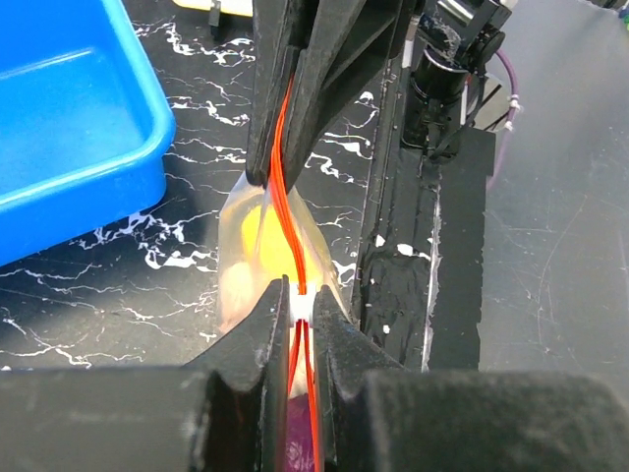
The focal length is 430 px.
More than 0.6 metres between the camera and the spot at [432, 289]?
No.

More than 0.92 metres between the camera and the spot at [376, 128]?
No.

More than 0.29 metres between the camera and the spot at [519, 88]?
Yes.

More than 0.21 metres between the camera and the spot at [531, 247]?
Yes.

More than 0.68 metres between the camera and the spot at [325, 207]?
No.

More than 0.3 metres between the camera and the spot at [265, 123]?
No.

